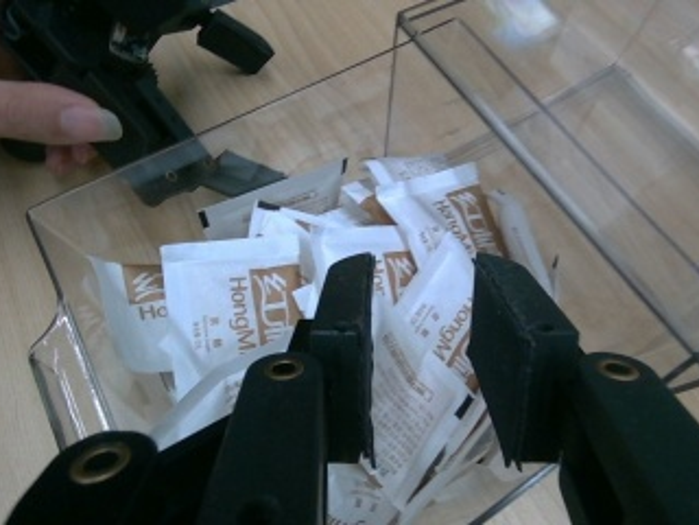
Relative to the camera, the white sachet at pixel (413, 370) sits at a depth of 16.7 cm.
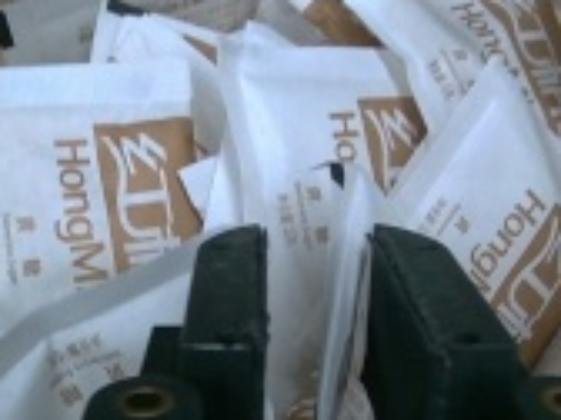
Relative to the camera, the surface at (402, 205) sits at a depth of 13.3 cm.
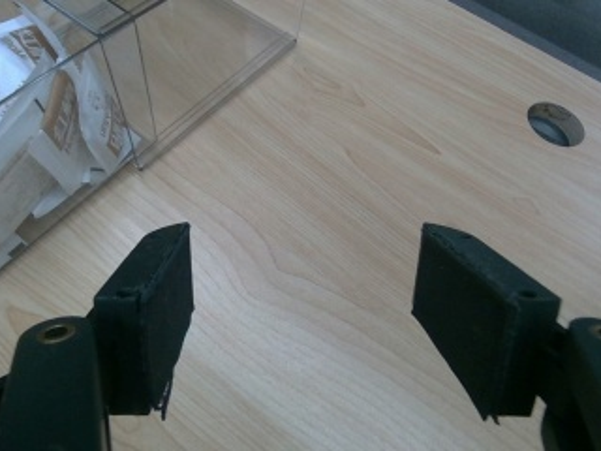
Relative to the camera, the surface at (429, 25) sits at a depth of 40.7 cm.
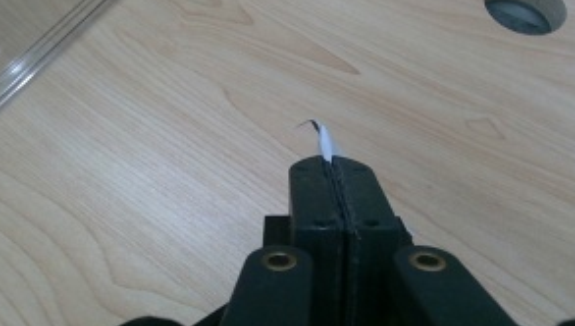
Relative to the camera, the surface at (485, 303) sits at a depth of 6.1 cm.
